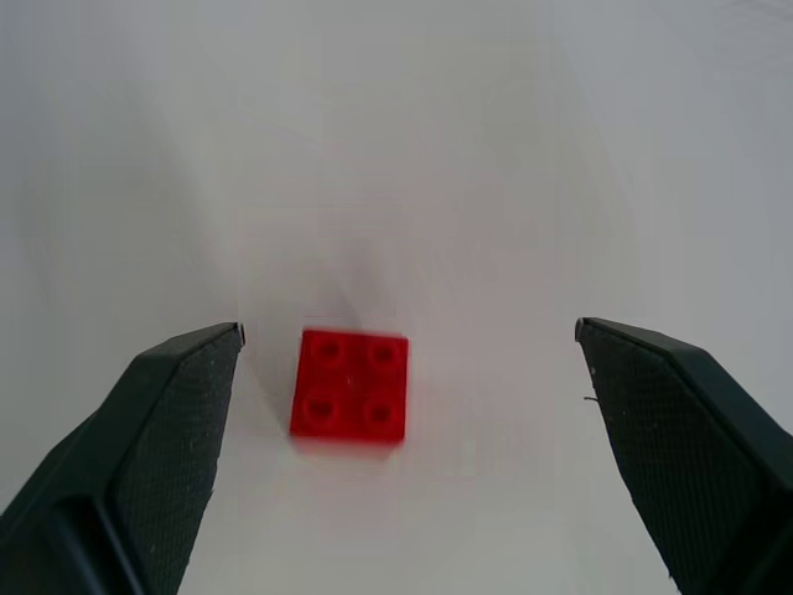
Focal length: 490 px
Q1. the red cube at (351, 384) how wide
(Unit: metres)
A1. 0.031 metres wide.

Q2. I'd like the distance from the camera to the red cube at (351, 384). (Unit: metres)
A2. Approximately 0.132 metres.

